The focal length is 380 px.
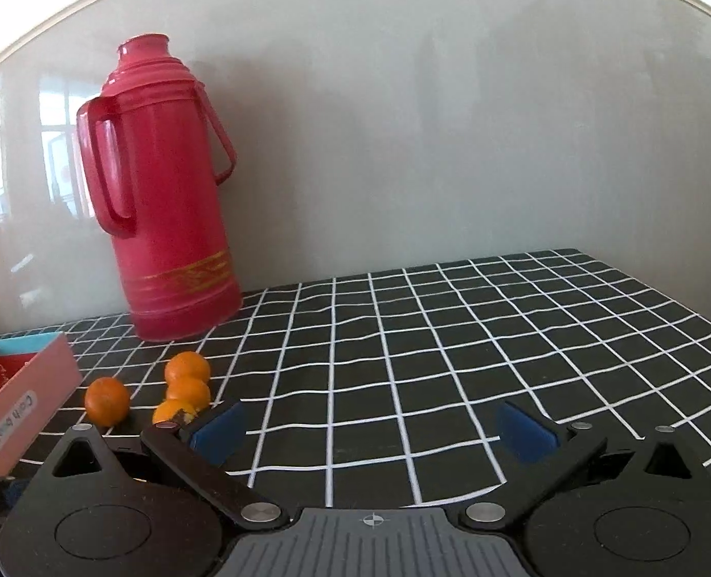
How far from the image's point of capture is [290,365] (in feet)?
1.023

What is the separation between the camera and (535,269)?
17.83 inches

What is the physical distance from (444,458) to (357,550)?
16.4cm

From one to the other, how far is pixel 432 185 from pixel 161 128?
0.343 metres

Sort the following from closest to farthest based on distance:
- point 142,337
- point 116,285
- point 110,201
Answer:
1. point 110,201
2. point 142,337
3. point 116,285

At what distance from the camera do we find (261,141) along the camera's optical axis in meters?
0.467

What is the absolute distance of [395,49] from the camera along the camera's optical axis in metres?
0.437

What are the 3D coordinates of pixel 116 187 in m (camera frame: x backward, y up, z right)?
(-0.322, 0.104, -0.242)

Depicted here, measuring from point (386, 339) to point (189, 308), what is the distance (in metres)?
0.215

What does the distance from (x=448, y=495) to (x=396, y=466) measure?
0.036 metres

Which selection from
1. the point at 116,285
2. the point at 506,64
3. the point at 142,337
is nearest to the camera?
the point at 142,337

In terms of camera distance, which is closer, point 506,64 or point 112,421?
point 112,421

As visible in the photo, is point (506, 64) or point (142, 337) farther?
point (506, 64)

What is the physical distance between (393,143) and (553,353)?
1.099ft

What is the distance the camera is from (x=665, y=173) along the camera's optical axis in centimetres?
49.2

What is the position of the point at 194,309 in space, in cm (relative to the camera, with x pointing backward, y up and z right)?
(-39.1, -2.1, -17.5)

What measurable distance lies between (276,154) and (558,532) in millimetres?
498

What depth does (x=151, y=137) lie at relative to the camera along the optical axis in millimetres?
326

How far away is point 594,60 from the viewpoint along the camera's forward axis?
0.437m

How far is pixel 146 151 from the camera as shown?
32.7cm

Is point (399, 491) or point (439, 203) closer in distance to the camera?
point (399, 491)

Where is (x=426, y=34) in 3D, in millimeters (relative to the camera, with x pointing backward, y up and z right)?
(-430, 347, 92)

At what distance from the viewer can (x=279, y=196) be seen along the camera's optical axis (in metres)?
0.490
